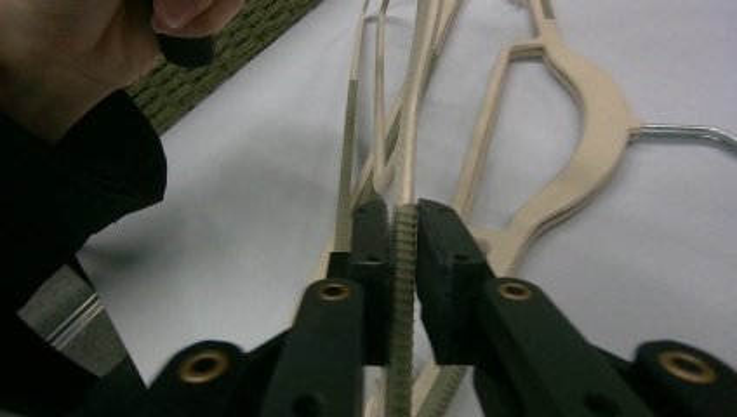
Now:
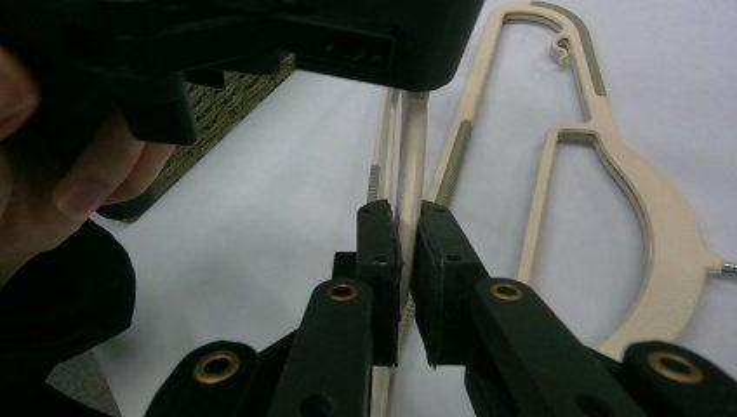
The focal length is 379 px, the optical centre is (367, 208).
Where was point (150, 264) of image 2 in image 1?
hidden
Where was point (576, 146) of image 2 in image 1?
[526, 62]
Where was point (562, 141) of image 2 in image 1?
[514, 59]
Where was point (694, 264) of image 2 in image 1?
[618, 128]
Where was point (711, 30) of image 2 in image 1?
out of view
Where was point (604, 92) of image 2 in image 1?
[552, 16]
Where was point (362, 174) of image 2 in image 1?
[337, 102]
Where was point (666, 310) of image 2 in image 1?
[593, 162]
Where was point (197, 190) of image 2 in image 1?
[187, 131]
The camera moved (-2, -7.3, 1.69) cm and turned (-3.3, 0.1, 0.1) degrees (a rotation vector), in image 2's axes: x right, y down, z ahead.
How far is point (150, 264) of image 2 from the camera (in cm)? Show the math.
Match in image 1: hidden, so can't triangulate
Depth by eye ≈ 28.2 cm
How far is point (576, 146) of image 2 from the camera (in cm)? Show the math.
Match in image 1: (526, 62)
Lens distortion: small
Corrected for the turn = (526, 62) rotated by (3.3, -0.1, -0.1) degrees = (529, 36)
Disparity in y = 36 − 146 = -110 px
Pixels from centre = 36 − 208 = -172 px
Depth = (focal length × move down − pixels from centre × move ahead) / disparity = (379 × (-7.3) − (-172) × 1.69) / (-110) = (-2766.7 − (-290.68)) / (-110) = -2476.02 / (-110) = 22.5 cm
